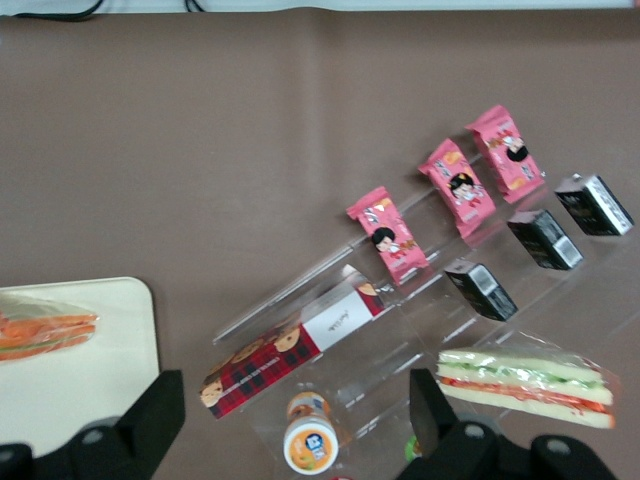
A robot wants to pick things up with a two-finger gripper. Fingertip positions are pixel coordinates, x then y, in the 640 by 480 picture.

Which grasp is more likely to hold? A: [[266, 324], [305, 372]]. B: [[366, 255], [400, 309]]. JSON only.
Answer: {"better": "A", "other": "slips"}

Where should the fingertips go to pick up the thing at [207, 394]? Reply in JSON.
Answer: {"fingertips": [[276, 317], [310, 368]]}

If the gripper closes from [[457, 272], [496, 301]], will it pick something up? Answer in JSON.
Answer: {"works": false, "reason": "too_narrow"}

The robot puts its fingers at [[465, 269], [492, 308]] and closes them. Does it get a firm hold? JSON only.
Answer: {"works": false, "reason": "too_narrow"}

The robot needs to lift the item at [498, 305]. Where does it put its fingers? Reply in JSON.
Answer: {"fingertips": [[459, 302], [499, 275]]}

